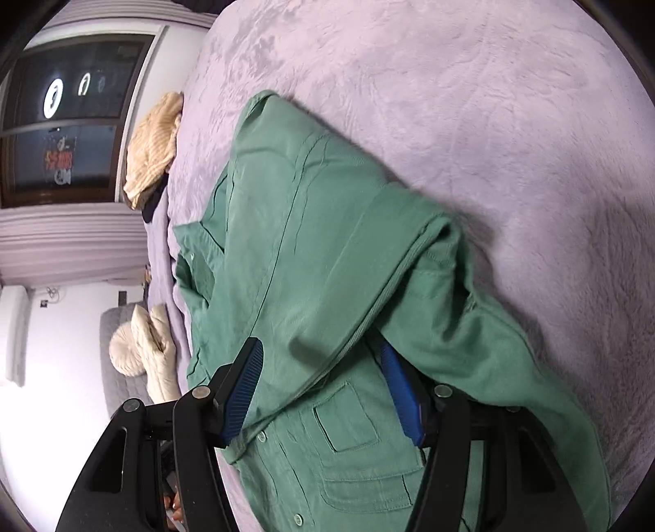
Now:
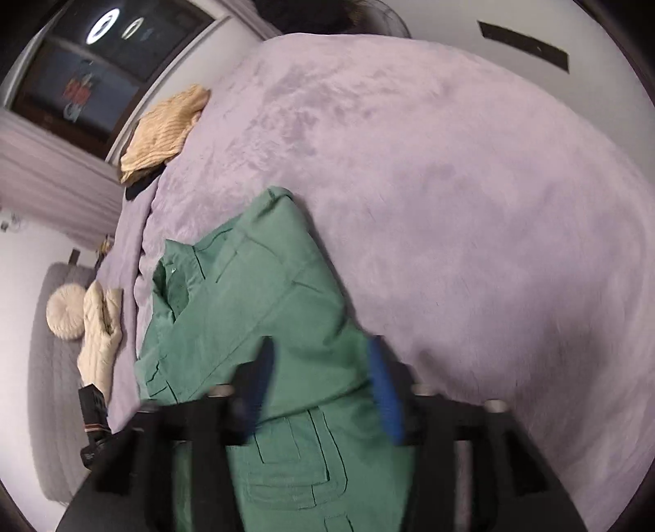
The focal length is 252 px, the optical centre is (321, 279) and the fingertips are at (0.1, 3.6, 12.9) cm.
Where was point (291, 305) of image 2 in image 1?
[310, 197]
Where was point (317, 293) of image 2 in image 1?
[337, 163]
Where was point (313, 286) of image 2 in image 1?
[329, 158]
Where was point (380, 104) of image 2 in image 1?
out of view
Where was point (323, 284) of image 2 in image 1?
[340, 151]
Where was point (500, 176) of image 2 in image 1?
out of view
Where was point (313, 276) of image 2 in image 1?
[325, 147]
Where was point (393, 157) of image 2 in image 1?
[362, 5]
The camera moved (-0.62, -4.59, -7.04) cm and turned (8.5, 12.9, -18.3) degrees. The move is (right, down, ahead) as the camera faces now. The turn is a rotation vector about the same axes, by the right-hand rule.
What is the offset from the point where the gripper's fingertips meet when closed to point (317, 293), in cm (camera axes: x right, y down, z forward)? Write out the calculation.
In image 1: (337, 163)
Lens distortion: small
Without the rotation = (337, 163) rotated by (-8.5, -12.9, 18.3) degrees = (310, 207)
Disparity in y = 207 − 293 = -86 px
Pixels from centre = 207 − 279 = -72 px
Depth = (focal length × move down − pixels from centre × move ahead) ÷ disparity = (252 × (-4.59) − (-72) × (-7.04)) ÷ (-86) = (-1156.68 − 506.88) ÷ (-86) = -1663.56 ÷ (-86) = 19.3 cm
Right of the camera = (x − centre x) × depth ÷ focal length = (317 − 321) × 19.3 ÷ 252 = -0.3 cm
Down from the camera = (y − centre y) × depth ÷ focal length = (293 − 279) × 19.3 ÷ 252 = 1.1 cm
Offset = (right, down, depth) − fingertips = (-0.3, 1.1, 19.3) − (0.1, 3.6, 12.9) = (-0.4, -2.5, 6.4) cm
Would closing now pinch that exact spot? no
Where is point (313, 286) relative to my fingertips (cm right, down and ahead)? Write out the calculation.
In image 1: (329, 158)
Lens distortion: small
Without the rotation = (329, 158) rotated by (-8.5, -12.9, 18.3) degrees = (304, 200)
Disparity in y = 200 − 286 = -86 px
Pixels from centre = 200 − 279 = -79 px
Depth = (focal length × move down − pixels from centre × move ahead) ÷ disparity = (252 × (-4.59) − (-79) × (-7.04)) ÷ (-86) = (-1156.68 − 556.16) ÷ (-86) = -1712.84 ÷ (-86) = 19.9 cm
Right of the camera = (x − centre x) × depth ÷ focal length = (313 − 321) × 19.9 ÷ 252 = -0.6 cm
Down from the camera = (y − centre y) × depth ÷ focal length = (286 − 279) × 19.9 ÷ 252 = 0.6 cm
Offset = (right, down, depth) − fingertips = (-0.6, 0.6, 19.9) − (0.1, 3.6, 12.9) = (-0.7, -3.0, 7.0) cm
Would closing now pinch that exact spot? no
